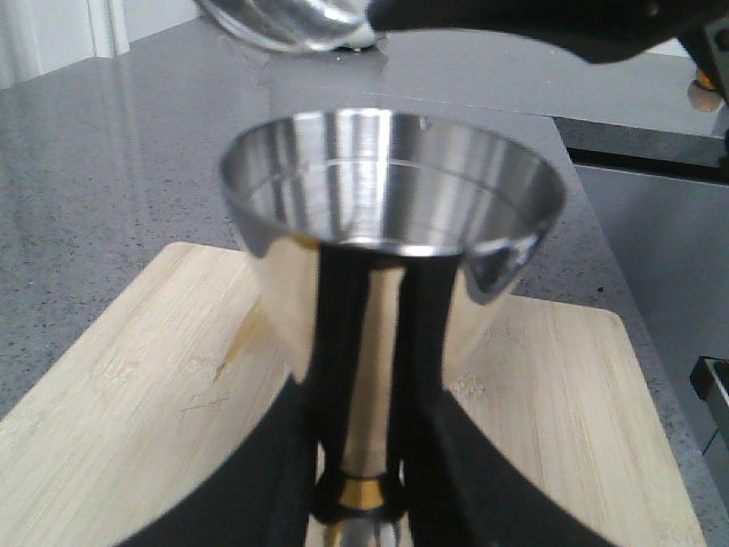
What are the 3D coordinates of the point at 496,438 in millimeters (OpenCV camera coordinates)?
(57, 72, 250)

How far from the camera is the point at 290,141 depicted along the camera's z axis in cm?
9.4

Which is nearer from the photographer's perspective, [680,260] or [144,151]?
[144,151]

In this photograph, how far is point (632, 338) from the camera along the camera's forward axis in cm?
34.8

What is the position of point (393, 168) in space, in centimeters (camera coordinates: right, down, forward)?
(0.5, -1.9, 10.0)

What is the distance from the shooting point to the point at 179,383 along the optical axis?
0.260m

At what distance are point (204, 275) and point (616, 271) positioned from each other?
0.290 metres

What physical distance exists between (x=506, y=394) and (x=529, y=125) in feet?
1.652

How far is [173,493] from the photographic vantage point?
0.215 m

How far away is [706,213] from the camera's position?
0.781 metres

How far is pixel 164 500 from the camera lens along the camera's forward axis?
21.3 cm

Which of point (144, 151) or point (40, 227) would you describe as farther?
point (144, 151)

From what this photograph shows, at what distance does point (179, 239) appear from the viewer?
39.7 centimetres

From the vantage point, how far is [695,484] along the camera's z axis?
0.857ft

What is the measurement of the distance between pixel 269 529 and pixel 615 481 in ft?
0.703

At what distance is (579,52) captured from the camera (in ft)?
0.418

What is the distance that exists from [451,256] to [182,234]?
369 millimetres

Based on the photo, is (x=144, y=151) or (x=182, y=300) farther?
(x=144, y=151)

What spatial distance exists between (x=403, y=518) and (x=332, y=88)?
0.710 meters

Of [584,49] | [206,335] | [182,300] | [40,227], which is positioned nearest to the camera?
[584,49]

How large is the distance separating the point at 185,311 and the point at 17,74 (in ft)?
1.737

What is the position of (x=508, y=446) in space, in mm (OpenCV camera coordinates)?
(62, 74, 247)

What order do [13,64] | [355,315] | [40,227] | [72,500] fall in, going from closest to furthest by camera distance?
[355,315]
[72,500]
[40,227]
[13,64]
